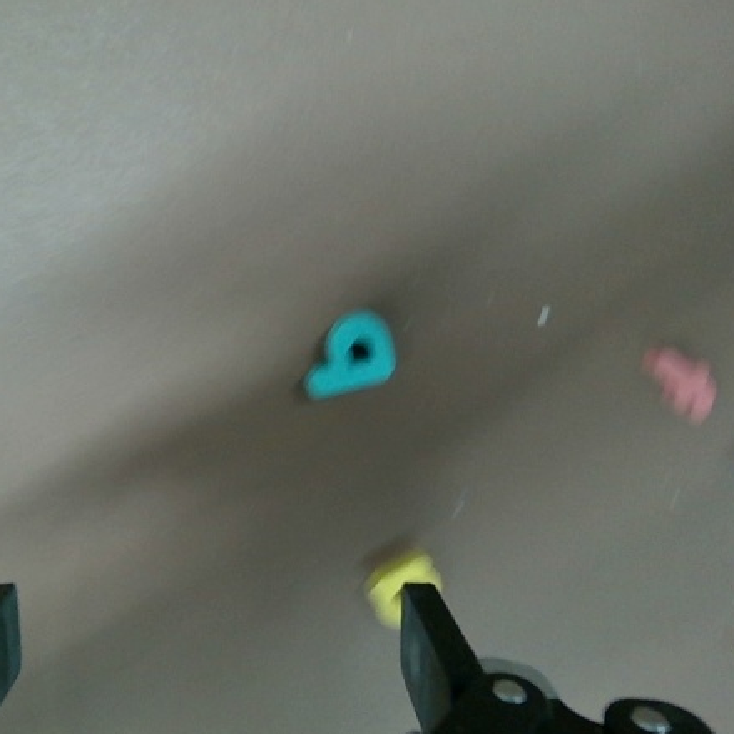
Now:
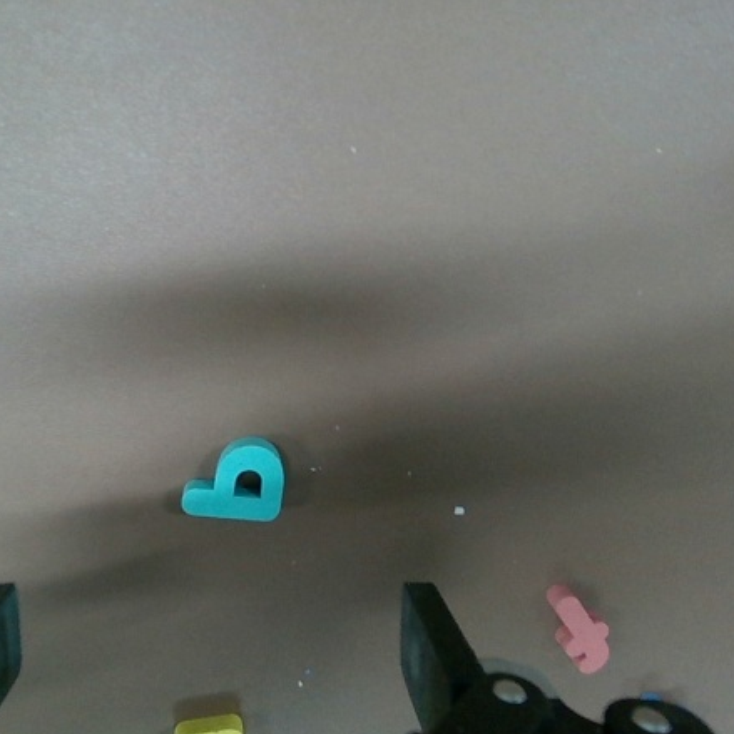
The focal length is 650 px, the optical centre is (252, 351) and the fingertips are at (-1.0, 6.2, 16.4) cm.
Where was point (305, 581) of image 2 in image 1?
[434, 419]
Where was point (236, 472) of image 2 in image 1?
[347, 345]
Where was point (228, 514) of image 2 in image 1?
[349, 384]
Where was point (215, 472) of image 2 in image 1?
[328, 352]
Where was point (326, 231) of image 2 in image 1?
[351, 114]
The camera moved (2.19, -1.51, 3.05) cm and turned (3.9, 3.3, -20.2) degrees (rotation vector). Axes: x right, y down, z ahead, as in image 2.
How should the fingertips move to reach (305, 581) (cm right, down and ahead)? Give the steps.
Match in image 1: (434, 419)
Lens distortion: small
With the camera's turn undone = (434, 419) rotated by (-3.9, -3.3, 20.2) degrees = (355, 514)
Disparity in y = 514 − 581 = -67 px
Pixels from centre = 514 − 351 = 163 px
Depth = (focal length × move down − pixels from centre × move ahead) / disparity = (650 × (-1.51) − 163 × 3.05) / (-67) = (-981.5 − 497.15) / (-67) = -1478.65 / (-67) = 22.1 cm
Right of the camera = (x − centre x) × depth / focal length = (305 − 252) × 22.1 / 650 = 1.8 cm
Down from the camera = (y − centre y) × depth / focal length = (581 − 351) × 22.1 / 650 = 7.8 cm
Offset = (right, down, depth) − fingertips = (1.8, 7.8, 22.1) − (-1.0, 6.2, 16.4) = (2.8, 1.6, 5.7) cm
Between the fingers? no
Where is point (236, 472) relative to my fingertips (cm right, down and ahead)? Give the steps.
Match in image 1: (347, 345)
Lens distortion: small
With the camera's turn undone = (347, 345) rotated by (-3.9, -3.3, 20.2) degrees = (299, 415)
Disparity in x = 299 − 236 = 63 px
Pixels from centre = 299 − 252 = 47 px
Depth = (focal length × move right − pixels from centre × move ahead) / disparity = (650 × 2.19 − 47 × 3.05) / 63 = (1423.5 − 143.35) / 63 = 1280.15 / 63 = 20.3 cm
Right of the camera = (x − centre x) × depth / focal length = (236 − 252) × 20.3 / 650 = -0.5 cm
Down from the camera = (y − centre y) × depth / focal length = (472 − 351) × 20.3 / 650 = 3.8 cm
Offset = (right, down, depth) − fingertips = (-0.5, 3.8, 20.3) − (-1.0, 6.2, 16.4) = (0.5, -2.4, 3.9) cm
Between the fingers? no
